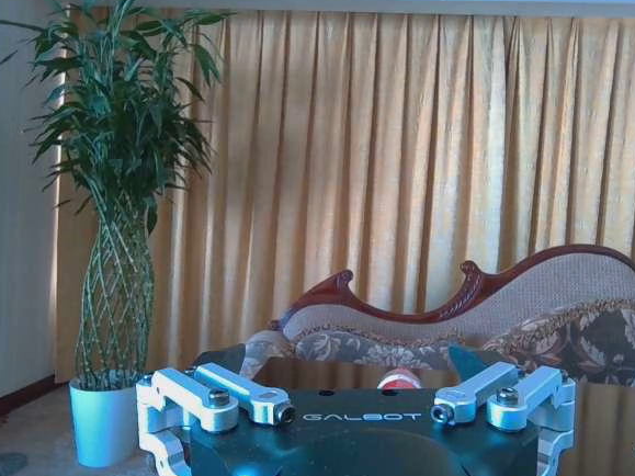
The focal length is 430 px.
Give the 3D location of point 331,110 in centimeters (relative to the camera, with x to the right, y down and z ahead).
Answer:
(8.4, -74.7, 254.6)

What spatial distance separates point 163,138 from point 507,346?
5.418ft

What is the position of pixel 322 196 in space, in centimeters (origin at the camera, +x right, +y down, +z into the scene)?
(3.2, -24.1, 255.1)

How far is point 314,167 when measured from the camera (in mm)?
2566

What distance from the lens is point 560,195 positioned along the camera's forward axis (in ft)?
7.960

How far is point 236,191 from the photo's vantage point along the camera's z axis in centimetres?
260.3

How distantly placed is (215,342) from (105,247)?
90.3cm

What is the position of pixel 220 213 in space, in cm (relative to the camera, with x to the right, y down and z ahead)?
(-57.8, -14.8, 260.7)

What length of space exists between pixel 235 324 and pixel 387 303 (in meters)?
0.928

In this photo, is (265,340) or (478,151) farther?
(478,151)

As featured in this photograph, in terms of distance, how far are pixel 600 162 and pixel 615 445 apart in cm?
235.2

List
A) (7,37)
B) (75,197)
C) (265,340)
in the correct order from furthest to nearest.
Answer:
(75,197) → (7,37) → (265,340)

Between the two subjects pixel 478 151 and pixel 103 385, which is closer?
pixel 103 385

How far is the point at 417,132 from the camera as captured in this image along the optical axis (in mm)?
2492

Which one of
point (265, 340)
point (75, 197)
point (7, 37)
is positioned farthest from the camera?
point (75, 197)

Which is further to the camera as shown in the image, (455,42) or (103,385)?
(455,42)

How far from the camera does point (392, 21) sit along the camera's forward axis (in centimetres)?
250.9

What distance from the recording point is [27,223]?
8.072 ft

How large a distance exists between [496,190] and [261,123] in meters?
1.403

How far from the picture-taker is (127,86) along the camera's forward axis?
5.922ft

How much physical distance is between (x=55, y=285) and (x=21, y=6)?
1.567m

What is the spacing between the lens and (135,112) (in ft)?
6.106

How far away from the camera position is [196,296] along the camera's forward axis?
262.0 cm
